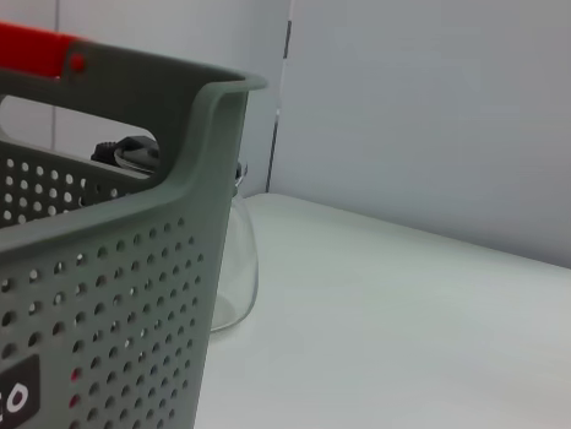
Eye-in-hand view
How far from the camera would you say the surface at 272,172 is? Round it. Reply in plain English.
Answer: Approximately 38 inches.
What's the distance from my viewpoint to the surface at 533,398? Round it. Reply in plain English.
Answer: The surface at 533,398 sits about 20 inches away.
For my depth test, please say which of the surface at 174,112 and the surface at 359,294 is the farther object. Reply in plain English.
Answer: The surface at 359,294 is deeper.
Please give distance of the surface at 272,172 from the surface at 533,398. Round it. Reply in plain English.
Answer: Around 21 inches, point to point.
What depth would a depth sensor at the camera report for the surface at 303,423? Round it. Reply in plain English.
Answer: About 17 inches.
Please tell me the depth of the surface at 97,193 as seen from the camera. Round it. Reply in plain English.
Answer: It's about 16 inches away.
